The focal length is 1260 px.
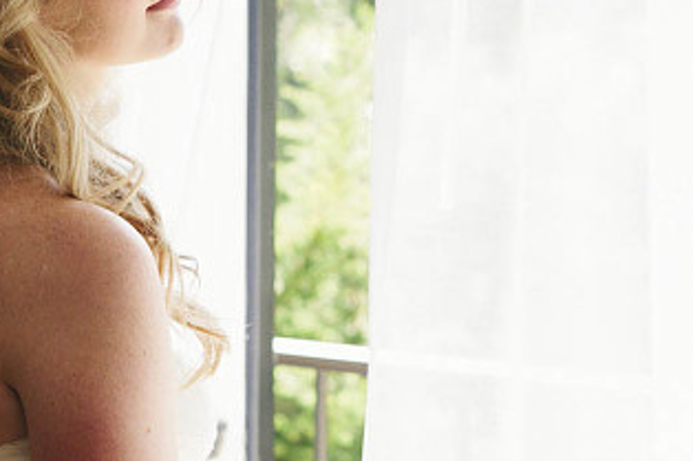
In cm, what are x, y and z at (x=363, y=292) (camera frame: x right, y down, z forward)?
(9, 34, 703)

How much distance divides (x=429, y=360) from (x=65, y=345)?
674mm

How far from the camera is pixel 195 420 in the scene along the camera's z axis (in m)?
1.49

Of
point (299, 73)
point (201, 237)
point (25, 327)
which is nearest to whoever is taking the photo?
point (25, 327)

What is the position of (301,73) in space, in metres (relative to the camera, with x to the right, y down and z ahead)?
(-0.25, -0.85, 6.86)

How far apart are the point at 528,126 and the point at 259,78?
649 millimetres

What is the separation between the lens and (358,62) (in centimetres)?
685

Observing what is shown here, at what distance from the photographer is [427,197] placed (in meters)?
1.74

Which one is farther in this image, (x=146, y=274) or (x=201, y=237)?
(x=201, y=237)

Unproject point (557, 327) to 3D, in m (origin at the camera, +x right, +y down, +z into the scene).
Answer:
(0.28, 0.13, 1.69)

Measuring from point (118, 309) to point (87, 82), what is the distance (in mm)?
374

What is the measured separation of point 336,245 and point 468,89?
527 centimetres

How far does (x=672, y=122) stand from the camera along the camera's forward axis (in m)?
1.58

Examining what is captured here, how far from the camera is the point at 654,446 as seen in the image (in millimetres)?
1630

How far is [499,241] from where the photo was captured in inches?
68.0

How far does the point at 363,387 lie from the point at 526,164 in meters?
5.42

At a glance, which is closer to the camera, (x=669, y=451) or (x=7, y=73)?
(x=7, y=73)

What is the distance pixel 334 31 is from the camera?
6.79 m

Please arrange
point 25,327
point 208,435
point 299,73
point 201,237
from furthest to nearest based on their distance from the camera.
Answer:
1. point 299,73
2. point 201,237
3. point 208,435
4. point 25,327

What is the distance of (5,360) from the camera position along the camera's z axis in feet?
4.11

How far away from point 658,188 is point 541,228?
0.17 metres

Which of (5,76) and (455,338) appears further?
(455,338)

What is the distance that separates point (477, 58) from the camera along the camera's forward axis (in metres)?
1.71
